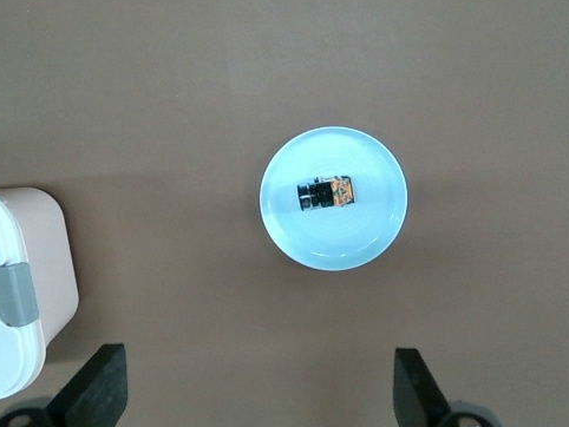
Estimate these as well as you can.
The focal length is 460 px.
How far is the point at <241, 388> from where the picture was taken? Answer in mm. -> 661
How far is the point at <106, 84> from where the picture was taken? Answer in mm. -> 581
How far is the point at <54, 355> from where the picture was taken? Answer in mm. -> 668
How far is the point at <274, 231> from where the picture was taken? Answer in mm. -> 591
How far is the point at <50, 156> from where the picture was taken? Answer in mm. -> 606
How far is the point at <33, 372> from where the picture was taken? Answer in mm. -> 511
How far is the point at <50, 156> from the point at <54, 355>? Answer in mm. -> 287
